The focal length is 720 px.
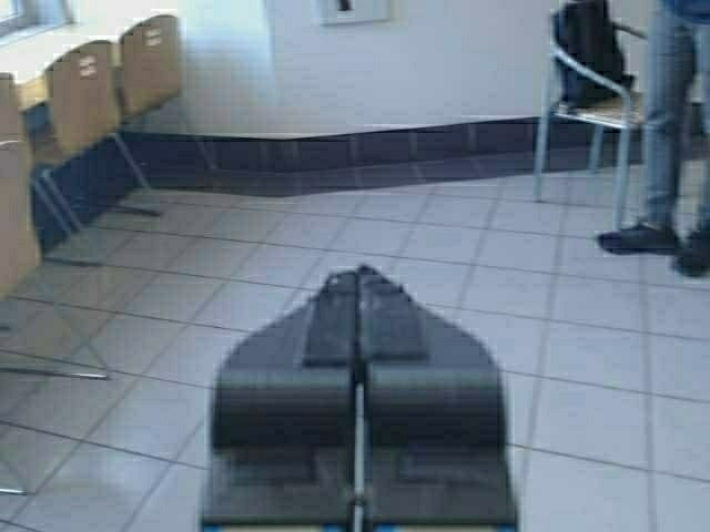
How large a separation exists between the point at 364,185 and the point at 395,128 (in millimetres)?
295

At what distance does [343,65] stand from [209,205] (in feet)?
2.55

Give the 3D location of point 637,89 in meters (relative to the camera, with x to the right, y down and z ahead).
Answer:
(0.987, -0.614, 2.782)

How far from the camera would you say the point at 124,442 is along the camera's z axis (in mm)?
1742

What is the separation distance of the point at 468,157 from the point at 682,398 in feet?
5.17

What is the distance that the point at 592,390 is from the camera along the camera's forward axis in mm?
1775

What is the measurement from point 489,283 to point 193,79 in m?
1.56

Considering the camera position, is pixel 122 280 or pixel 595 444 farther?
pixel 122 280

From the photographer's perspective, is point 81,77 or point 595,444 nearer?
point 595,444

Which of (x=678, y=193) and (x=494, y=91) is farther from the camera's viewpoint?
(x=494, y=91)

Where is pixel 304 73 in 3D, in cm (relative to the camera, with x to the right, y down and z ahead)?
(-31.8, -69.8, 288.5)

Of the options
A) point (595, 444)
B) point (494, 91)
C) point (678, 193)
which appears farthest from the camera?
point (494, 91)

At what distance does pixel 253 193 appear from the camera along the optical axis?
2933 millimetres

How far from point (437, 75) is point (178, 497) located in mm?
1939

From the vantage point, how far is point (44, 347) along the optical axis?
6.943 feet

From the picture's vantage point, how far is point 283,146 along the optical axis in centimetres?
303.1

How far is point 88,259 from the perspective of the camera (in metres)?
2.56

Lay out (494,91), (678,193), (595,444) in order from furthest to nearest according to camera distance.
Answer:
(494,91)
(678,193)
(595,444)

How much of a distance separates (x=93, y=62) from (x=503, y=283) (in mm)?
1532

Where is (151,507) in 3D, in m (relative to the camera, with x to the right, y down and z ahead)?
(-0.508, 0.572, 1.563)

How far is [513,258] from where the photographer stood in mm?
2348

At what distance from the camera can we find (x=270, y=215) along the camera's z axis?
2.75 meters

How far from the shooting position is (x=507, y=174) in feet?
9.54
